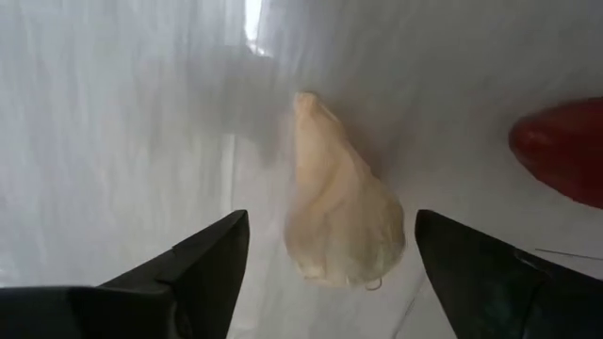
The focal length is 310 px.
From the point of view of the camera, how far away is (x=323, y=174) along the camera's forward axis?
4.48 inches

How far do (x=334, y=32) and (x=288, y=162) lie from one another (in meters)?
0.052

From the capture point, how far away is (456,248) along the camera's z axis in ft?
0.268

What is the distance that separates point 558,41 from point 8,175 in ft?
0.741

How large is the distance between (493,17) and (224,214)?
0.422 feet

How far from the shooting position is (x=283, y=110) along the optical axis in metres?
0.117

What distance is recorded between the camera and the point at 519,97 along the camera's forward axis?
0.111 m

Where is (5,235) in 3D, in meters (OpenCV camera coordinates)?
(-0.153, 0.032, 0.154)

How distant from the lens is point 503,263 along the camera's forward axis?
0.067 metres

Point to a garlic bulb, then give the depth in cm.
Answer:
[341, 212], 10.9 cm

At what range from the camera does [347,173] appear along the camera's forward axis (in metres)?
0.110

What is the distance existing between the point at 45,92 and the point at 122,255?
85 millimetres

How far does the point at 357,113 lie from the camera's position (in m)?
0.116

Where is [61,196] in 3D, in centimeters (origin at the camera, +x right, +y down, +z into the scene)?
(-11.3, 1.1, 14.1)

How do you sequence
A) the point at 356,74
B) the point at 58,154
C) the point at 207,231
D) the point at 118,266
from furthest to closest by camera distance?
1. the point at 118,266
2. the point at 58,154
3. the point at 356,74
4. the point at 207,231

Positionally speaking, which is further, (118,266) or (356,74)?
(118,266)

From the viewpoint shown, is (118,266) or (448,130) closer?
(448,130)

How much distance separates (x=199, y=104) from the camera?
4.60 inches
